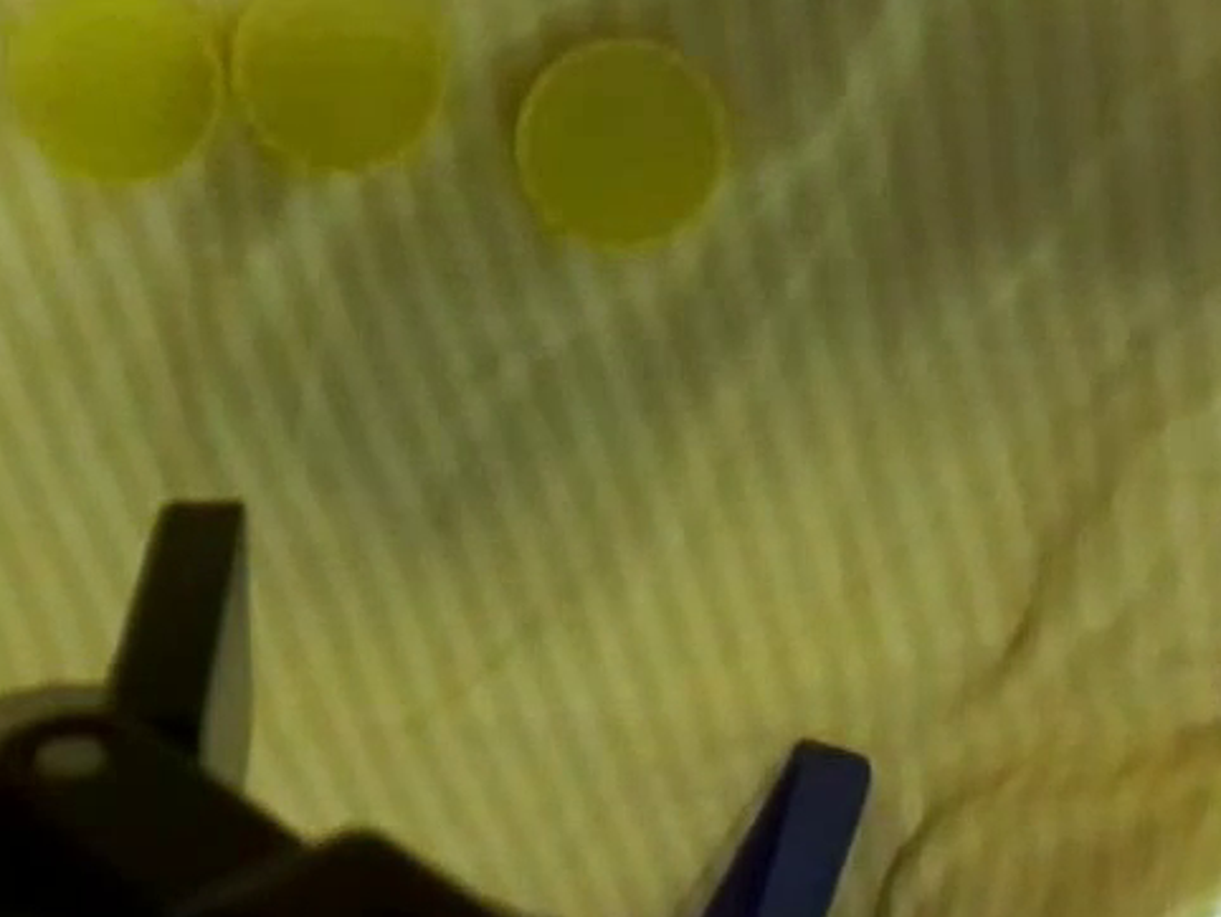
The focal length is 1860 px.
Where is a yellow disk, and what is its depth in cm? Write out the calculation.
Position in the image: (619, 132)
Edges: (515, 144), (725, 144)
Apparent size = 725 - 515 = 210 px
Physical size: about 3.1 cm
Distance from the camera = focal length * physical size / apparent size = 1860 * 3.1 / 210 = 27.5 cm
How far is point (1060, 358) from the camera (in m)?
0.282
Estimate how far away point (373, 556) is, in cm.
31.3
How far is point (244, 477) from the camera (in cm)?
30.6
